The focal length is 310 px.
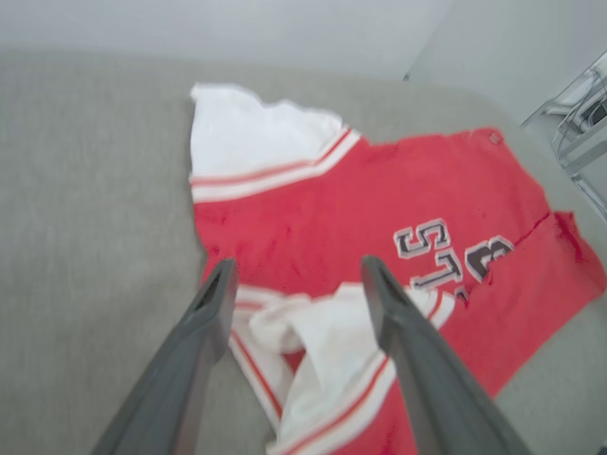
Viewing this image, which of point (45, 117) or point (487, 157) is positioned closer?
point (45, 117)

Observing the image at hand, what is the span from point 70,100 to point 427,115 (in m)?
0.395

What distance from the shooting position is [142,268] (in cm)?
18.7

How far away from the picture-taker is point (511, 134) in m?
0.461

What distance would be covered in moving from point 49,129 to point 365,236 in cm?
25.6

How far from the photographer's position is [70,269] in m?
0.176

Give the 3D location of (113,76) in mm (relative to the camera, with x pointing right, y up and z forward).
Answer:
(-179, 142, 282)

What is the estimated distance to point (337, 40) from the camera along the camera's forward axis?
529mm

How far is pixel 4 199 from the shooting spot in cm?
18.6

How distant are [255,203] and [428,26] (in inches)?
22.24

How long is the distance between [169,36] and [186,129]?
0.266m

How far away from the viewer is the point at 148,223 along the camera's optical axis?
20.4cm

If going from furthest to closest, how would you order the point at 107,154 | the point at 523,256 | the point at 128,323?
the point at 523,256 → the point at 107,154 → the point at 128,323

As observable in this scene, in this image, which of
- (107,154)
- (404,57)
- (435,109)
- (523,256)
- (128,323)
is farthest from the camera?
(404,57)

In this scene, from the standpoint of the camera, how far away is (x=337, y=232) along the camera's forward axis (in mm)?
246

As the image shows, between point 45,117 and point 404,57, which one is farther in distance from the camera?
point 404,57

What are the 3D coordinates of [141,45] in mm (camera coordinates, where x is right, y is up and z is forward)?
(-229, 257, 423)

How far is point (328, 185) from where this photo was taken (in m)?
0.268

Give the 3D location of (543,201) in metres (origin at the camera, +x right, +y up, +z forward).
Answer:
(0.289, 0.031, 0.366)

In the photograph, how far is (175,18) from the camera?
411 millimetres

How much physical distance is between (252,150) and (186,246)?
0.103 m

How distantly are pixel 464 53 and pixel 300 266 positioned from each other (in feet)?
2.275

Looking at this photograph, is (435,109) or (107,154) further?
(435,109)
